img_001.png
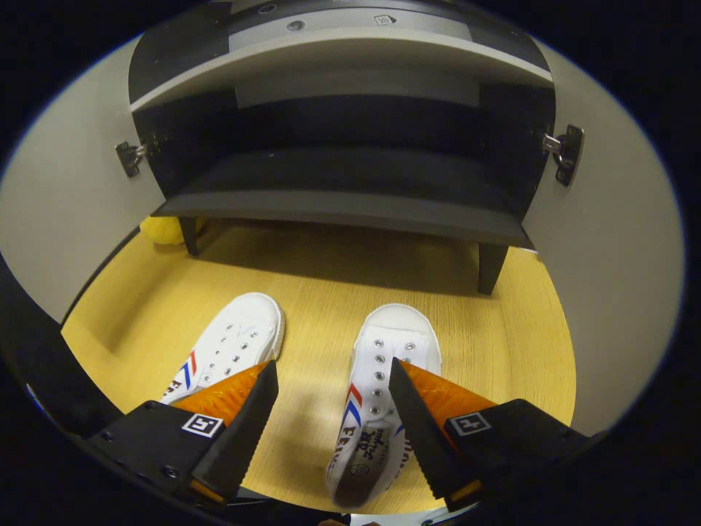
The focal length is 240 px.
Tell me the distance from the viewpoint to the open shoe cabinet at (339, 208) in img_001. ~19.6 cm
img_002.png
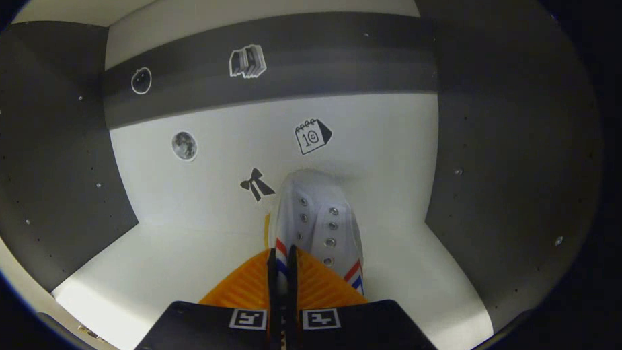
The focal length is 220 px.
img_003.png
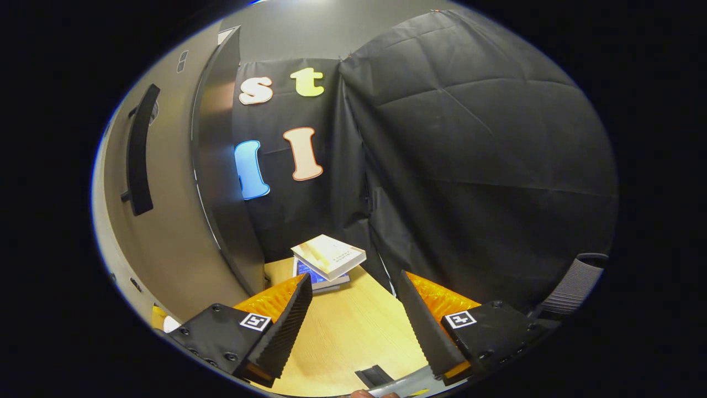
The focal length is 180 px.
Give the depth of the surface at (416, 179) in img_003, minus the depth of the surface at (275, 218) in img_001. 50.3 cm
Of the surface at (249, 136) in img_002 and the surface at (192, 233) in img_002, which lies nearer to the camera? the surface at (249, 136) in img_002
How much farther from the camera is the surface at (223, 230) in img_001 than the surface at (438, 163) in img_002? 12.3 cm
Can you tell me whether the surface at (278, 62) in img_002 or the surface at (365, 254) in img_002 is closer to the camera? the surface at (278, 62) in img_002
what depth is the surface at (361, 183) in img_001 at ~22.9 cm
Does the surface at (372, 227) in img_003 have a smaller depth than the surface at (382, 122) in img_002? no
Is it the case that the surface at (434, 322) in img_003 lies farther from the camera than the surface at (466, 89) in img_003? no
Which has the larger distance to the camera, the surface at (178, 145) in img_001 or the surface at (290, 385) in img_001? the surface at (178, 145) in img_001
